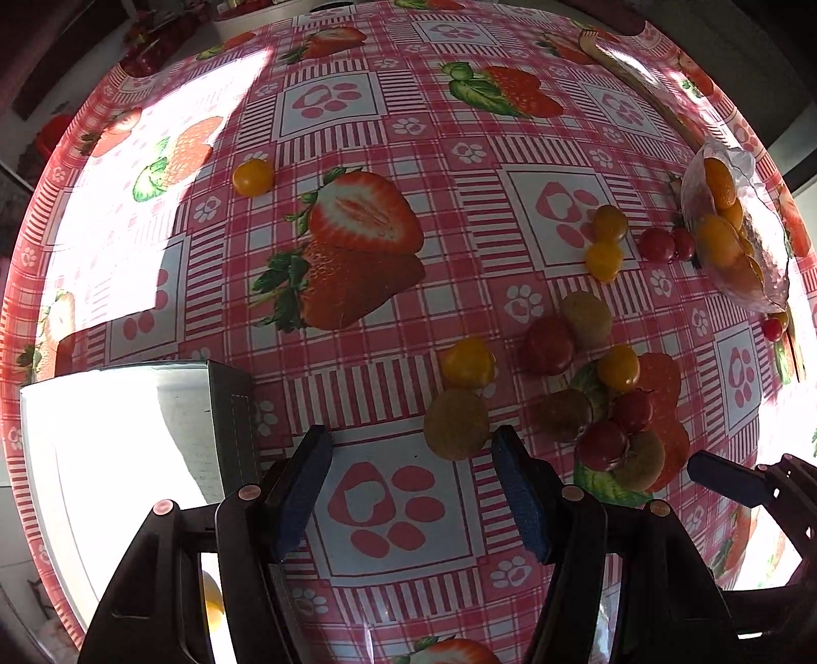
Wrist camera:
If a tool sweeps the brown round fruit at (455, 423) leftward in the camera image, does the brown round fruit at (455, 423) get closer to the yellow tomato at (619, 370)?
No.
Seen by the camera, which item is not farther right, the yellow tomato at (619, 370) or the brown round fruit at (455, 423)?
The brown round fruit.
